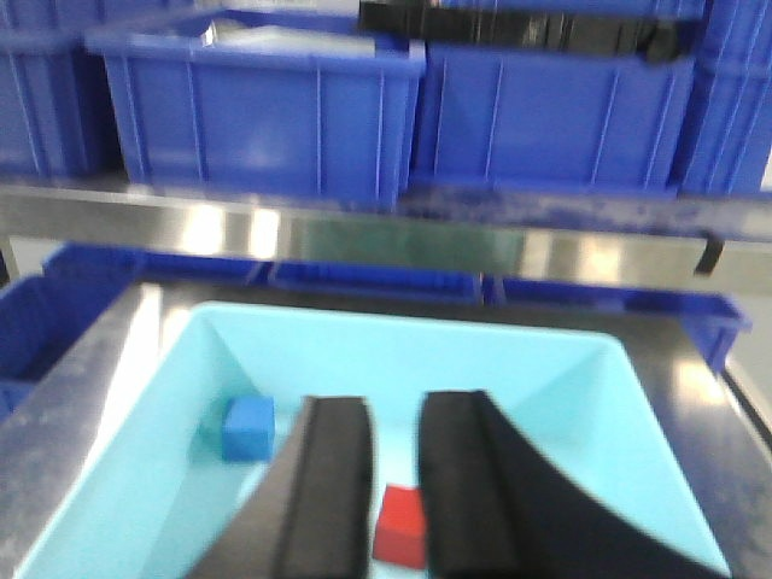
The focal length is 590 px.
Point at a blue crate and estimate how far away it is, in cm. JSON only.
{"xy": [322, 123], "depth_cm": 65.6}
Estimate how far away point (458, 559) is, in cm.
6.9
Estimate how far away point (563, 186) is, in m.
0.746
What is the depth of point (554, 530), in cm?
6.9
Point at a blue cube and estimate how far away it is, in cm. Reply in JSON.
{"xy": [247, 425], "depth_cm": 43.0}
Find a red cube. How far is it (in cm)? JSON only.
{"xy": [401, 530], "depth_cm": 36.5}
